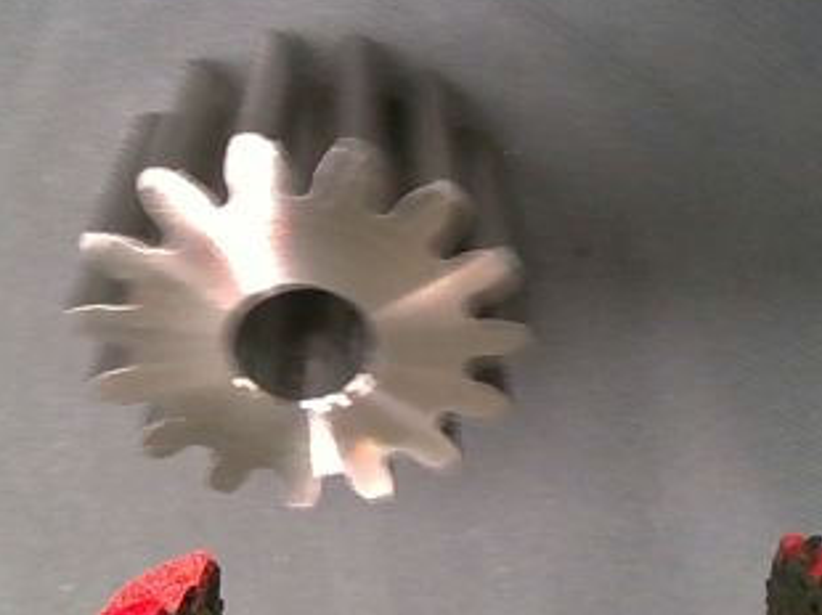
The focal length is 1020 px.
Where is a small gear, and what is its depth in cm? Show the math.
Pixel: (300, 327)
Endpoints: (194, 67), (383, 497)
Size in the image = √((383 − 194)² + (497 − 67)²) = 470 px
Physical size ≈ 5.5 cm
Distance = focal length × physical size ÷ size in the image = 1020 × 5.5 ÷ 470 = 11.9 cm
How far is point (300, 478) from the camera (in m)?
0.115
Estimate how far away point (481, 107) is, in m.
0.126
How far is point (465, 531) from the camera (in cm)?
16.8
